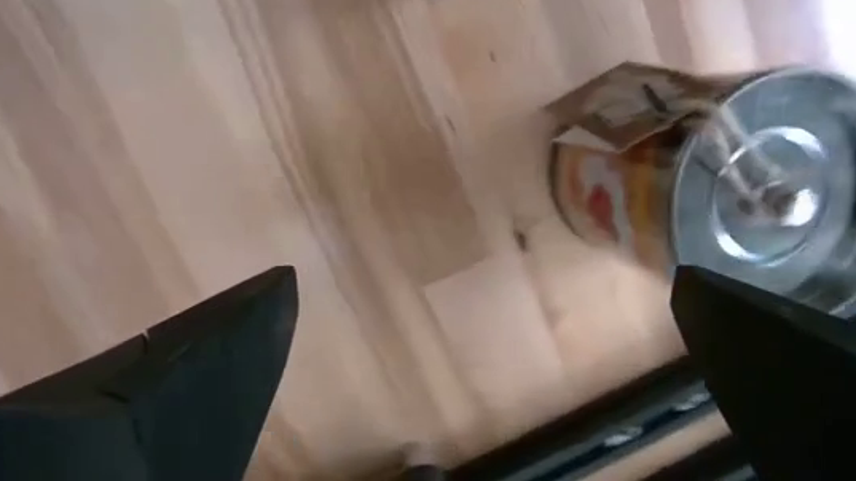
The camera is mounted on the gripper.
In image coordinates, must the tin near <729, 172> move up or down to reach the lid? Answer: down
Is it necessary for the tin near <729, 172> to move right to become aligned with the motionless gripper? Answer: no
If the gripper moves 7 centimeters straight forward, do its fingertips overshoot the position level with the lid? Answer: yes
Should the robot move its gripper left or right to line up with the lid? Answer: right
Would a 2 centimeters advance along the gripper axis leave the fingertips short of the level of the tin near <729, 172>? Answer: yes
